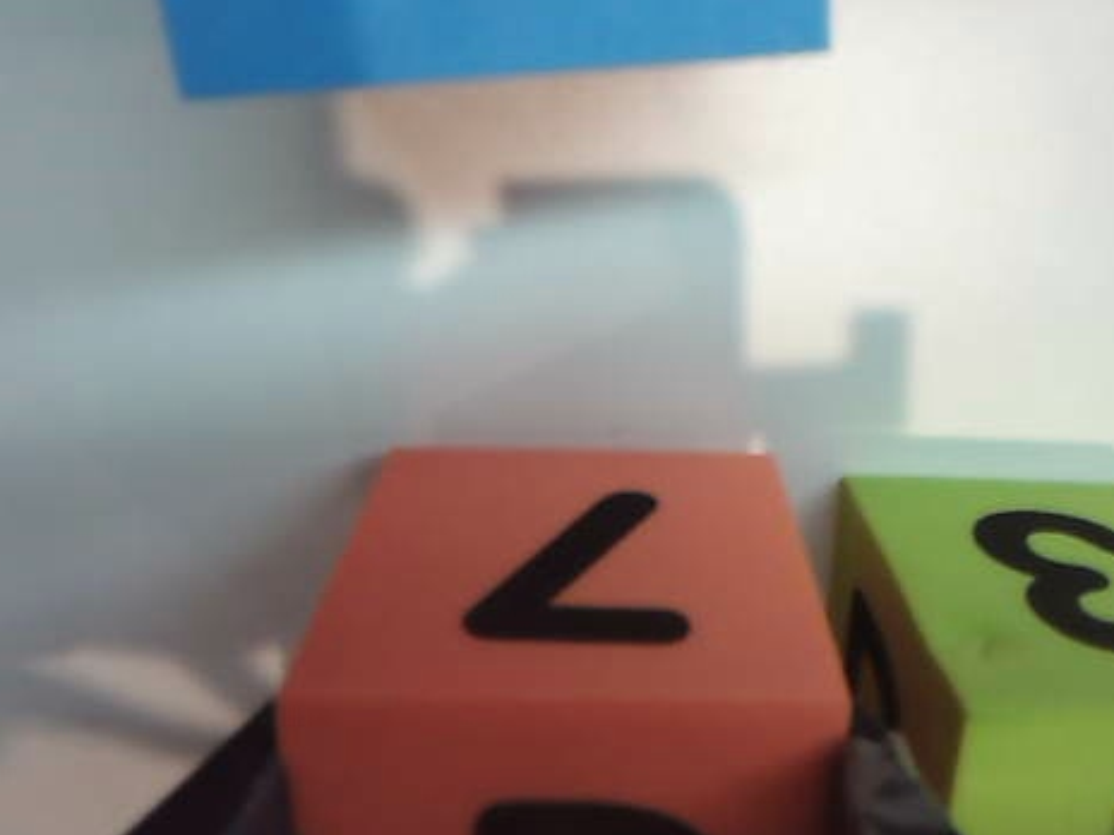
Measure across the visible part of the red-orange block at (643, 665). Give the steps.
Physical span ≈ 4.6 cm
Edge pixels: (294, 665), (836, 665)
Apparent span = 836 − 294 = 542 px
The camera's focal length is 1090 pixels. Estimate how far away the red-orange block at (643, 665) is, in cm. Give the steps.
Distance = focal length × physical span / apparent span = 1090 × 4.6 / 542 = 9.3 cm
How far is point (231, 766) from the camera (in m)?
0.085
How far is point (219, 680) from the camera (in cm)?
15.5
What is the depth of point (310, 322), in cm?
14.0
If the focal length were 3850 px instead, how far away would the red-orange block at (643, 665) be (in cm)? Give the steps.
Distance = focal length × physical span / apparent span = 3850 × 4.6 / 542 = 32.7 cm
